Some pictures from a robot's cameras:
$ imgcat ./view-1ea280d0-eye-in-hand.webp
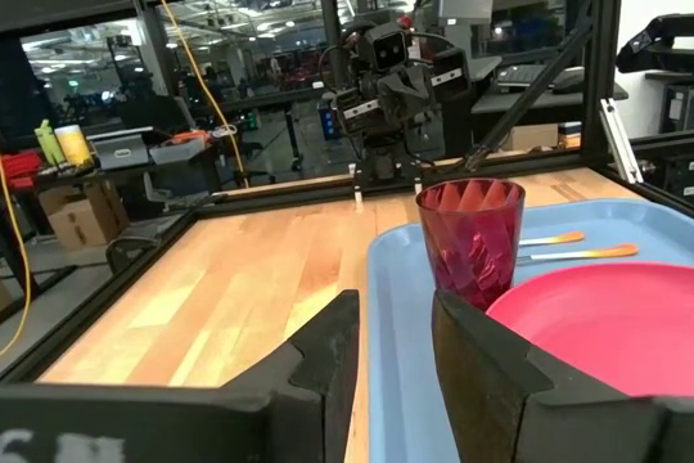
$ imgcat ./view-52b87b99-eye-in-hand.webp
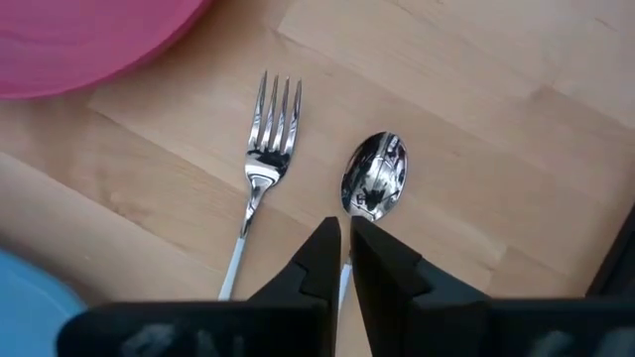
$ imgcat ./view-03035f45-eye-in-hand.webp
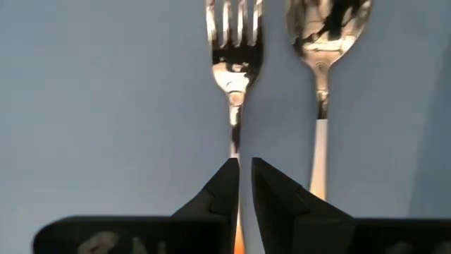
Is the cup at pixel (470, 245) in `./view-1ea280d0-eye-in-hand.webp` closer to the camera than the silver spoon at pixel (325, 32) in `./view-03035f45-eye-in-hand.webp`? no
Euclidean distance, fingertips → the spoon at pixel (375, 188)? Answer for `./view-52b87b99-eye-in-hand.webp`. 65 mm
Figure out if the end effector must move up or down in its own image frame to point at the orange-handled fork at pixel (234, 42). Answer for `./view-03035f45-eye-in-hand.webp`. up
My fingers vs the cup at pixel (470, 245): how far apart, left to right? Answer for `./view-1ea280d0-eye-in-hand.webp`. 84 mm right
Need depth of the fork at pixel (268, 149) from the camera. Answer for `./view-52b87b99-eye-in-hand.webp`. 185 mm
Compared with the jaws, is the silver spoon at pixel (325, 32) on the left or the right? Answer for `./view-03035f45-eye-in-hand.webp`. right
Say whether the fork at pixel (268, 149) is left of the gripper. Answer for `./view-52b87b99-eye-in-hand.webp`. yes
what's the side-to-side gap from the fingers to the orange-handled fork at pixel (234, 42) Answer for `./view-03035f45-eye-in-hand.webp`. 7 mm left
